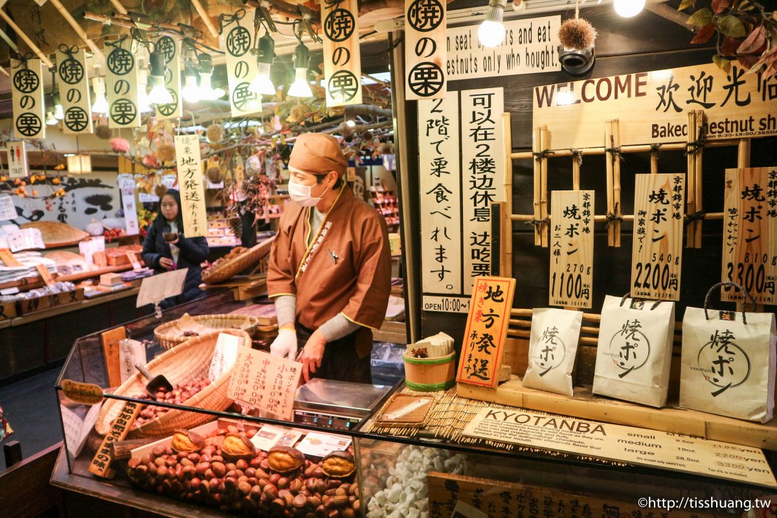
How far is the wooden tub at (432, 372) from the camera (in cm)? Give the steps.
Edges: (404, 371), (455, 371)
Physical span ≈ 23.2 cm
Span in pixels = 455 - 404 = 51 px
Focal length ≈ 540 px
Distance = focal length × physical span / span in pixels = 540 × 23.2 / 51 = 245.6 cm
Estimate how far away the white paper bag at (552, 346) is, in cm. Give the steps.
Edges: (557, 308), (546, 391)
Physical span ≈ 34.9 cm
Span in pixels = √((557 - 546)² + (391 - 308)²) = 84 px
Distance = focal length × physical span / span in pixels = 540 × 34.9 / 84 = 224.4 cm
